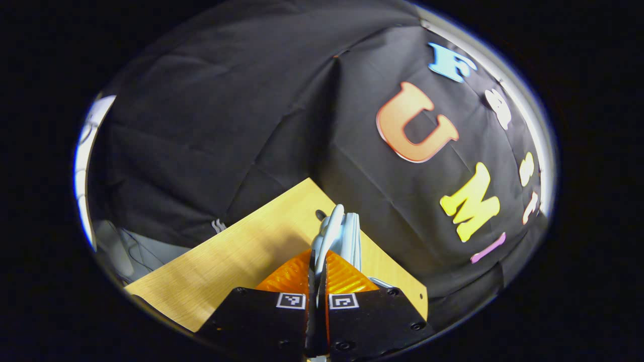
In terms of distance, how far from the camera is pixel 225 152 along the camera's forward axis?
1.498 feet

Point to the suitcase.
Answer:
(351, 237)

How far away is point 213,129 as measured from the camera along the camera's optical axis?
1.224 ft

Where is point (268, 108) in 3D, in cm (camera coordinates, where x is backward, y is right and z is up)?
(-43.3, -16.6, 26.5)

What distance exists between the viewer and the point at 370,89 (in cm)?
43.4

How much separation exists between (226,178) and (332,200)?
0.42m

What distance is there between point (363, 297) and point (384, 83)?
2.010 feet

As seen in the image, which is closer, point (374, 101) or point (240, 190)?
point (374, 101)

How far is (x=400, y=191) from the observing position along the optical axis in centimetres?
52.6

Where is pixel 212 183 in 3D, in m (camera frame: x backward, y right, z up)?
(-0.504, -0.413, -0.001)

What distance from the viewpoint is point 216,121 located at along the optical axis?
361mm

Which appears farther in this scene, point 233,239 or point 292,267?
point 233,239

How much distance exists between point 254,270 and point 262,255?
0.143 ft

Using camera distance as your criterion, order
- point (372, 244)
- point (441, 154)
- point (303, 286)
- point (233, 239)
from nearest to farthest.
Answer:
point (303, 286) → point (233, 239) → point (441, 154) → point (372, 244)

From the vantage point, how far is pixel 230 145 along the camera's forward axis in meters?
0.45

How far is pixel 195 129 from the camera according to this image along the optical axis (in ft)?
1.09

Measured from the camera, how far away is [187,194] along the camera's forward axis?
17.86 inches

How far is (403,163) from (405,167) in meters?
0.02
